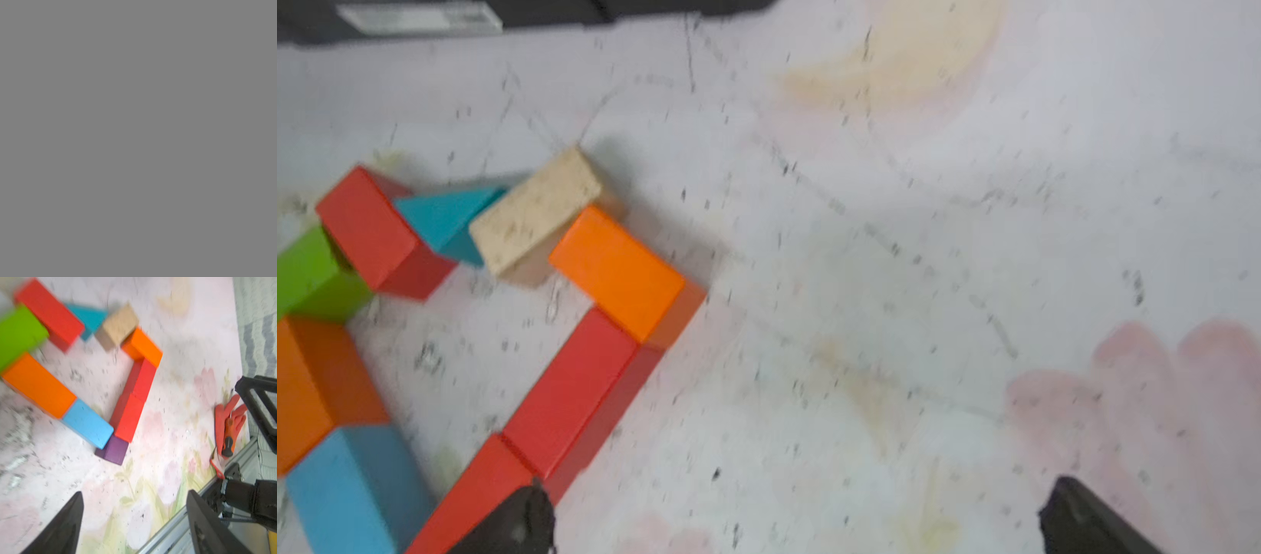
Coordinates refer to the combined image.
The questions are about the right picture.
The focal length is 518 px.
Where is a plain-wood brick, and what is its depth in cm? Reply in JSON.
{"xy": [537, 217], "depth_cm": 23.3}
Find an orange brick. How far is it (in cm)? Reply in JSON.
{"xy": [617, 275], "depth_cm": 22.0}
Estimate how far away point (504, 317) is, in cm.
25.3
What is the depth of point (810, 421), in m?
0.219
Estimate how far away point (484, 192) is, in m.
0.241
